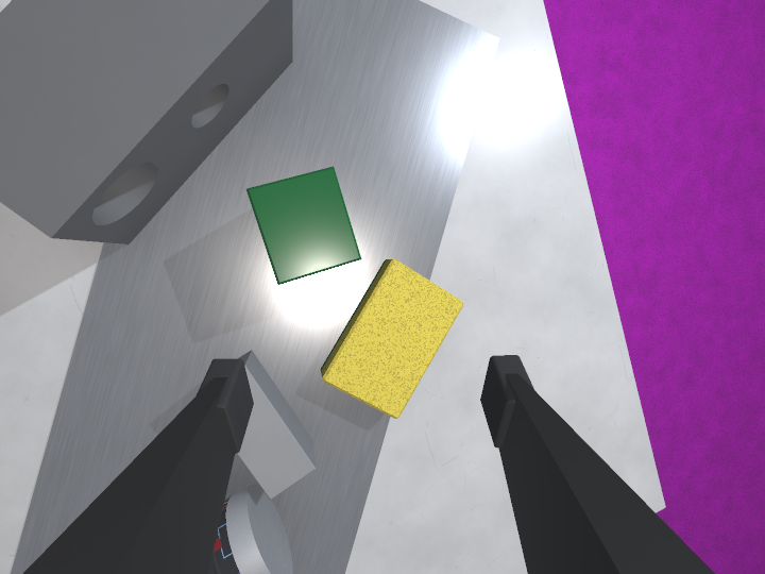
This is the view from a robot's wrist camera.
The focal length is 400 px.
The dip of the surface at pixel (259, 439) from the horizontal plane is 0°.
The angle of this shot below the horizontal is 77°.
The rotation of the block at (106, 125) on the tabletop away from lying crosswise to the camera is 50°.
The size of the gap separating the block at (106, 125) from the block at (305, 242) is 1.9 inches.
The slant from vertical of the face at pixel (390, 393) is 90°.
